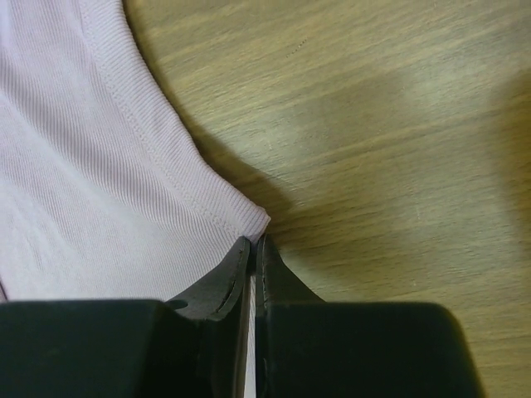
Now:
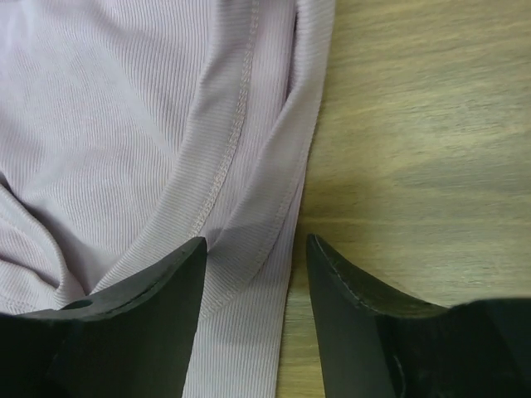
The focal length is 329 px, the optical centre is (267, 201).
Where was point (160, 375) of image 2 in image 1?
on the gripper
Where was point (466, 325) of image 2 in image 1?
on the gripper
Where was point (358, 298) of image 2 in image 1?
on the gripper
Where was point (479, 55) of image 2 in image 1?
out of view
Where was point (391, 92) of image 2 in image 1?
out of view
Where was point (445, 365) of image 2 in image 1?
on the gripper
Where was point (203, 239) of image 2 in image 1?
on the gripper
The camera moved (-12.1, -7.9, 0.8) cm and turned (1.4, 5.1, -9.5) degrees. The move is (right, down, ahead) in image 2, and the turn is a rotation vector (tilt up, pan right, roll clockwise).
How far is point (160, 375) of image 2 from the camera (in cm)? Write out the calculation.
Match in image 1: it moves with the camera, so can't triangulate
Depth ≈ 8.3 cm
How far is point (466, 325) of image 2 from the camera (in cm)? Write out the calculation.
Match in image 1: it moves with the camera, so can't triangulate
Depth ≈ 3.4 cm
